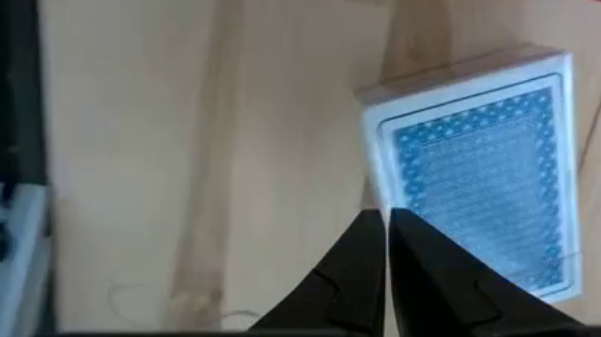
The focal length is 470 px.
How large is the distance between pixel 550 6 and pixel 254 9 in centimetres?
9.5

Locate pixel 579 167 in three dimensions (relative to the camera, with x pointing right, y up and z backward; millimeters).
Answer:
(104, 0, -167)

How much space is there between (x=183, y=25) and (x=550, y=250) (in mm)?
139

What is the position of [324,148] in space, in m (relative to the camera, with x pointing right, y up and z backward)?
(0.008, 0.007, -0.157)

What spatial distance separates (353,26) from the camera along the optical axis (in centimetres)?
14.3

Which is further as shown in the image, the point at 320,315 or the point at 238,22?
the point at 238,22

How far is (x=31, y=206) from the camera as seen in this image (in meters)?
0.154

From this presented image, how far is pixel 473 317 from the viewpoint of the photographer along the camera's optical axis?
59mm

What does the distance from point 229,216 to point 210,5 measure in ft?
0.223

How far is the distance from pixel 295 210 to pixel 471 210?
5.9 centimetres

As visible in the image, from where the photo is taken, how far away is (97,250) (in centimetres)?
16.5

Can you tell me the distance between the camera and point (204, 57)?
0.472 feet

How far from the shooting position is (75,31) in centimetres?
13.9

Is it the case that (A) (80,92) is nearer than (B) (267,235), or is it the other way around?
(A) (80,92)

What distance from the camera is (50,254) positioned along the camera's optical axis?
164 millimetres

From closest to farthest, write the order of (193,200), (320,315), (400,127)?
(320,315)
(400,127)
(193,200)

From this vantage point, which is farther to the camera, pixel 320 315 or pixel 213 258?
pixel 213 258

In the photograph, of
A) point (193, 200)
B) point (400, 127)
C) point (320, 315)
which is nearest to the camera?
point (320, 315)

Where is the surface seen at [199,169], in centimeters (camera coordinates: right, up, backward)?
(-3.2, 0.0, -15.7)

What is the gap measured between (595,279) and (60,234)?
203 mm

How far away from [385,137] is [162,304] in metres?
0.100

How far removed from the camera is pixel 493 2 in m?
0.143

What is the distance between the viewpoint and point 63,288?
0.169 metres
